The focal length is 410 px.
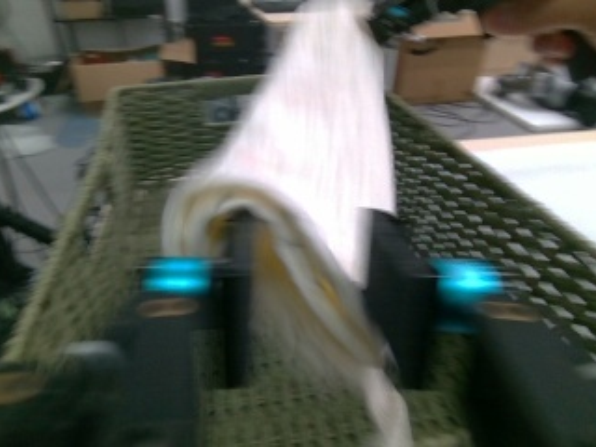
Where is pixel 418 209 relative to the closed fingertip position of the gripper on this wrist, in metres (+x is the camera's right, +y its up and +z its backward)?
(0.094, 0.019, -0.218)

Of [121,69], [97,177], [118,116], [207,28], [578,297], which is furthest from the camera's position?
[207,28]

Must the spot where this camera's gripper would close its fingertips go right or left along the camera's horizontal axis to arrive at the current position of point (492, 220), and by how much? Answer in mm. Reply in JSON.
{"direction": "right", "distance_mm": 116}

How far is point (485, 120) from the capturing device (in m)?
2.37

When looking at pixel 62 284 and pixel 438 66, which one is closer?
pixel 62 284

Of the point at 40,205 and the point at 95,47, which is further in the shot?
the point at 95,47

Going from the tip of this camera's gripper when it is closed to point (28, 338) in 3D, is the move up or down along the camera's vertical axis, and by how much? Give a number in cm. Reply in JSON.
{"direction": "down", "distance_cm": 4.3}

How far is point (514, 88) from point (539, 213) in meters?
2.75

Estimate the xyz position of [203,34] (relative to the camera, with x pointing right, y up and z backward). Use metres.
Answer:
(-0.618, 1.239, -2.604)

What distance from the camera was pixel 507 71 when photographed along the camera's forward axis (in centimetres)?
286.9

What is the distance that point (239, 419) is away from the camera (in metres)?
0.24

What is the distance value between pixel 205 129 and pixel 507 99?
2602 millimetres

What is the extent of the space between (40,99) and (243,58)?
1398mm

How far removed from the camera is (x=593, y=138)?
2.038ft

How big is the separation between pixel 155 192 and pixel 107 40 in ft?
9.11

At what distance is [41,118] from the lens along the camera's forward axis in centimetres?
234.7

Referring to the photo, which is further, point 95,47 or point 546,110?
point 95,47

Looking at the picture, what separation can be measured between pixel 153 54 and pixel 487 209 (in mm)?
2605

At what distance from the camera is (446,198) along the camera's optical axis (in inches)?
11.76

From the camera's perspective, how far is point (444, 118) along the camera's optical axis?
2.38m

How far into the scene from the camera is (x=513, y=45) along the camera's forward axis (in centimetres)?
277.2

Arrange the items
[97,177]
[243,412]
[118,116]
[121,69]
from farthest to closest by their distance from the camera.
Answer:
1. [121,69]
2. [118,116]
3. [97,177]
4. [243,412]

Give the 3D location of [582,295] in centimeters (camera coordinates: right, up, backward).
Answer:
(13.4, -3.4, -19.9)

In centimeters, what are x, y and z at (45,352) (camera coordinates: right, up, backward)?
(-11.9, -6.1, -18.2)

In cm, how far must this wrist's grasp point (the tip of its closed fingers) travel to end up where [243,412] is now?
17.2

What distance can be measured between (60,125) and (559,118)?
2834 millimetres

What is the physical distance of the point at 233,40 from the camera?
2643mm
